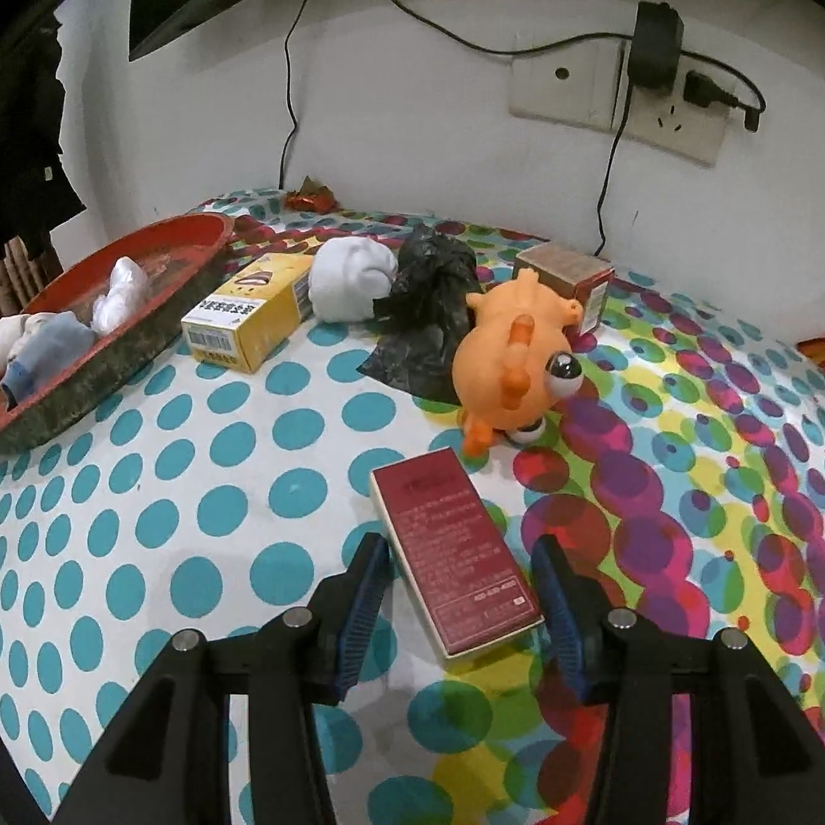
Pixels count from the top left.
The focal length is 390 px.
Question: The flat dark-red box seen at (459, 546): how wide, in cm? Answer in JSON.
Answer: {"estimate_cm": 2.8}

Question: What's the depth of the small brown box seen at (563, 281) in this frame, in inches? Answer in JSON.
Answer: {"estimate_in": 7.0}

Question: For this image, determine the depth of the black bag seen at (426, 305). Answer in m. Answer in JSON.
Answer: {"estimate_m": 0.183}

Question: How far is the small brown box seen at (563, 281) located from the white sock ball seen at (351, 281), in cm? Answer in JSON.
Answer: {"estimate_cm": 10.7}

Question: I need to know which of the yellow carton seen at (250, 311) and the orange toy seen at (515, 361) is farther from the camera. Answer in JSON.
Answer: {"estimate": "yellow carton"}

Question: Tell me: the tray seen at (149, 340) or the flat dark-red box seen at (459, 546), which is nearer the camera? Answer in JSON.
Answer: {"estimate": "flat dark-red box"}

